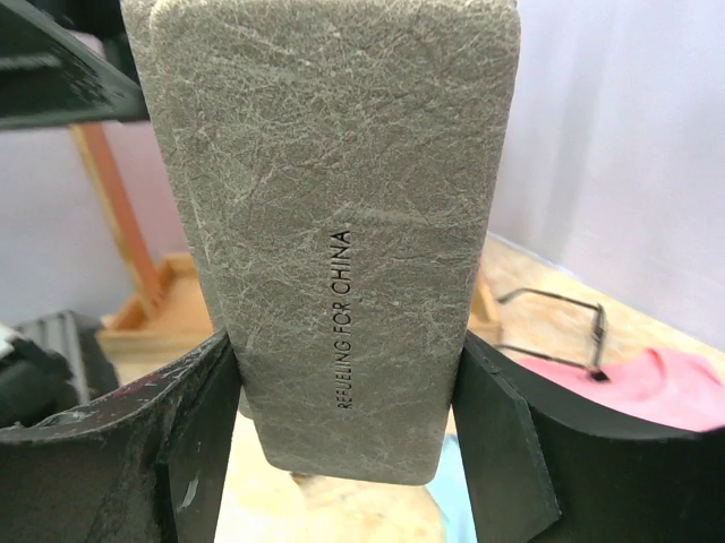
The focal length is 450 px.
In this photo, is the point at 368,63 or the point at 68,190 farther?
the point at 68,190

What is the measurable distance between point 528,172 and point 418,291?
0.762 metres

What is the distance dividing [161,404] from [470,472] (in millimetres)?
86

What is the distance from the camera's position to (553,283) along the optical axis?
75.7 cm

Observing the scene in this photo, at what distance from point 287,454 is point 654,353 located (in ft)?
1.914

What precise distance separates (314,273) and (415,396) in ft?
0.166

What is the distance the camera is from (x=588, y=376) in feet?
1.833

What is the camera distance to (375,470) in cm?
15.6

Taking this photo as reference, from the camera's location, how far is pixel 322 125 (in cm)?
8.2

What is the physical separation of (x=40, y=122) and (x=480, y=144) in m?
0.186

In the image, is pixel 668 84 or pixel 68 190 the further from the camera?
pixel 68 190

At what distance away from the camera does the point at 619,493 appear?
0.057 metres

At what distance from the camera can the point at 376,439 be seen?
143 mm

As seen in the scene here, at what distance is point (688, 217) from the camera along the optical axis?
1.943 feet

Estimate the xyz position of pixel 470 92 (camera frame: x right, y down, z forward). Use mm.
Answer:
(19, -32, 77)

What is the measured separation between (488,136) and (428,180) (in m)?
0.014

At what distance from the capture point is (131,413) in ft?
0.255

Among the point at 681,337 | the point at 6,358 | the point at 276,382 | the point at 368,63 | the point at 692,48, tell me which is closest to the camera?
the point at 368,63

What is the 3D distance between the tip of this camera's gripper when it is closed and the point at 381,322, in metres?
0.040

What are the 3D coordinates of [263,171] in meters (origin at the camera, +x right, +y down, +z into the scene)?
(-0.020, -0.021, 0.089)

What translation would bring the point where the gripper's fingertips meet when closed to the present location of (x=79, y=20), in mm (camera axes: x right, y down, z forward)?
(-156, -164, 99)

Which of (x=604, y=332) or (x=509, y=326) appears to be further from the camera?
(x=509, y=326)

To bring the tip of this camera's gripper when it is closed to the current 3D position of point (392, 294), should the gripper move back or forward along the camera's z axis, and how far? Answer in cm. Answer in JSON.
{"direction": "back", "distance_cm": 4.4}

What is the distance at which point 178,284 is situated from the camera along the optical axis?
0.807 m

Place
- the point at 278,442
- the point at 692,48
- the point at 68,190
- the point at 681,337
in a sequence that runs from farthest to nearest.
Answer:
the point at 68,190 → the point at 681,337 → the point at 692,48 → the point at 278,442

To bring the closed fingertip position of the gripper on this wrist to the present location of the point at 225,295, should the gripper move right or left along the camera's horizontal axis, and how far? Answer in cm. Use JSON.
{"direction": "left", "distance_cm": 3.1}

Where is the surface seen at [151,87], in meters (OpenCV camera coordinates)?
(-0.040, -0.036, 0.084)
